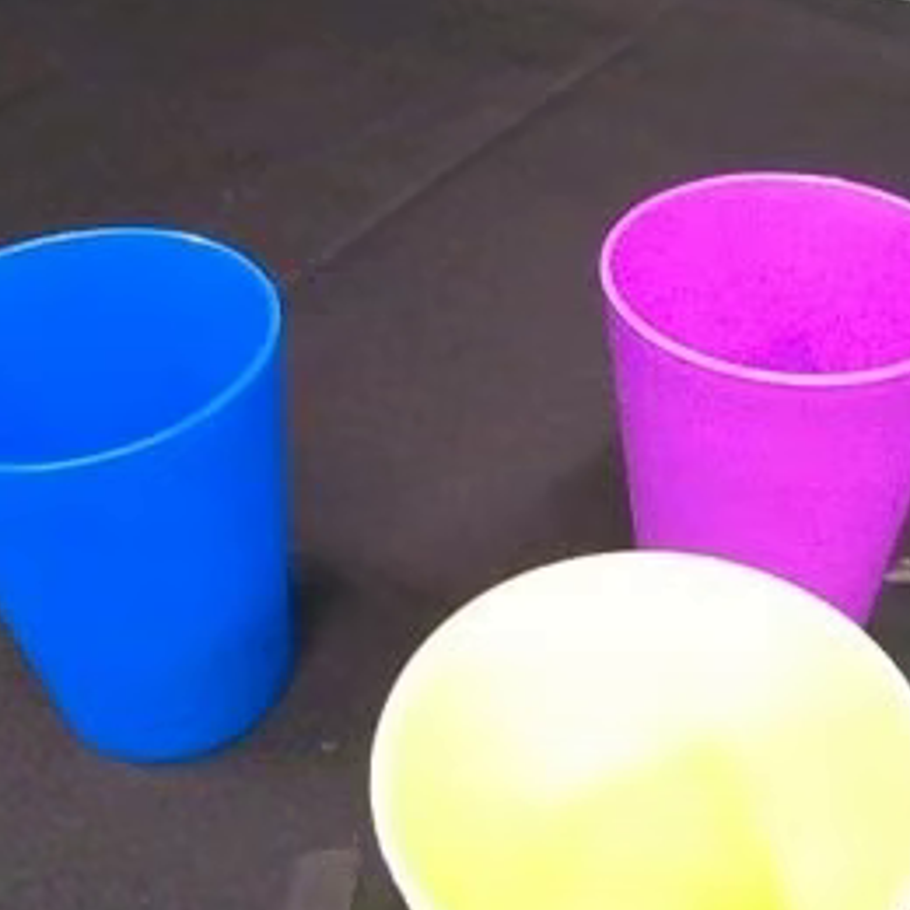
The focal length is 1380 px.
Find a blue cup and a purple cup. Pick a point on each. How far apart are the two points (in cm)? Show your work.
Blue cup: at (75, 390), depth: about 25.1 cm
Purple cup: at (792, 313), depth: about 26.6 cm
Gap in the image plane: about 13.4 cm
Depth gap = 26.6 - 25.1 = 1.5 cm
Distance = sqrt(gap in the image plane^2 + depth gap^2) = sqrt(13.4^2 + 1.5^2) = 13.5 cm
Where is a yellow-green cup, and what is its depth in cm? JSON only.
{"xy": [659, 775], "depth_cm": 18.3}
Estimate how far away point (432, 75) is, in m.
0.466
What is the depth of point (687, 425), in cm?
21.9
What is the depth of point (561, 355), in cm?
34.9
